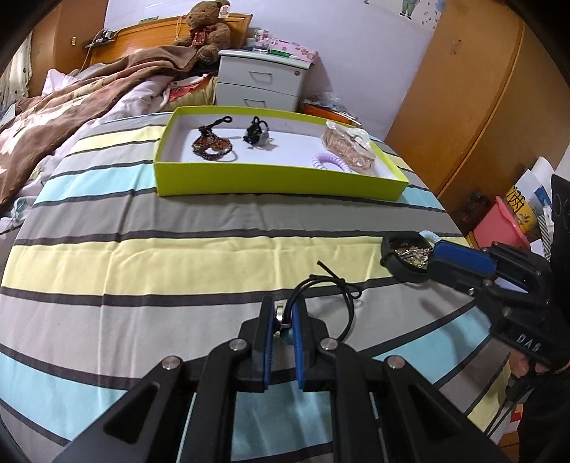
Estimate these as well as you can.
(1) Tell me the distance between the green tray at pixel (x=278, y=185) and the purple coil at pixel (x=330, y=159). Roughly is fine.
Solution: 11cm.
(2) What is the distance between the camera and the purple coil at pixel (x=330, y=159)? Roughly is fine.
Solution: 26cm.
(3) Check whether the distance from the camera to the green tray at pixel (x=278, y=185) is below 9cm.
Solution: Nope.
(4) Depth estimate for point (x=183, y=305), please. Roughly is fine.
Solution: 12cm.
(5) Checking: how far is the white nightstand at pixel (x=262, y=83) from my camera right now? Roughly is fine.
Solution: 77cm.
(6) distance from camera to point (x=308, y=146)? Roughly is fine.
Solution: 28cm.
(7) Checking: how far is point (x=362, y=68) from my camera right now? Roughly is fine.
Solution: 94cm.
